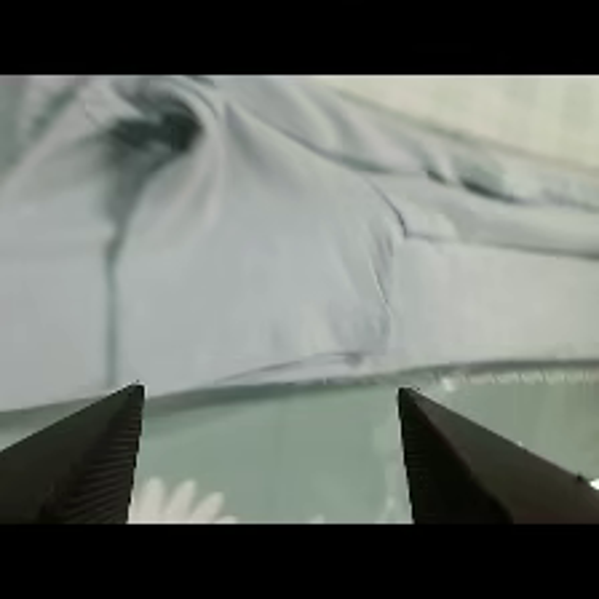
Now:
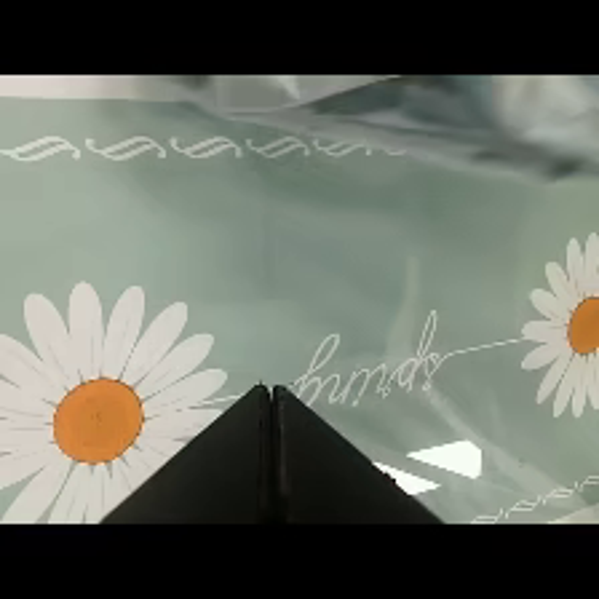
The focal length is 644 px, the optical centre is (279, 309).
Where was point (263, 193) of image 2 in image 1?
[292, 419]
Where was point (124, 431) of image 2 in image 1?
out of view
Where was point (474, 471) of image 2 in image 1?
out of view
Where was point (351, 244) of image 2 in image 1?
[345, 457]
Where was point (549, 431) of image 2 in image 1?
out of view
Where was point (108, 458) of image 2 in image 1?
out of view
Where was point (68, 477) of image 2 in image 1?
out of view
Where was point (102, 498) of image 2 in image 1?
out of view
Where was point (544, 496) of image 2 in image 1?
out of view
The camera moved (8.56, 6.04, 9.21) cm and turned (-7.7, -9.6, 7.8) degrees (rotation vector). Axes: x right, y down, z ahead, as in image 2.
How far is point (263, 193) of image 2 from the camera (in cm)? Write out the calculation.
Same point in image 1: (292, 419)
Lens distortion: small
With the camera's turn undone = (292, 419) rotated by (7.7, 9.6, -7.8) degrees = (409, 323)
Parallax in x = 409 - 263 = 146 px
Pixels from centre = 409 - 279 = 130 px
Depth = (focal length * move right - pixels from centre * move ahead) / parallax = (644 * 8.56 - 130 * 9.21) / 146 = (5512.64 - 1197.3) / 146 = 4315.34 / 146 = 29.6 cm
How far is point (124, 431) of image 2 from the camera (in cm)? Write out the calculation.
Same point in image 1: out of view, so can't triangulate
Depth ≈ 27.9 cm
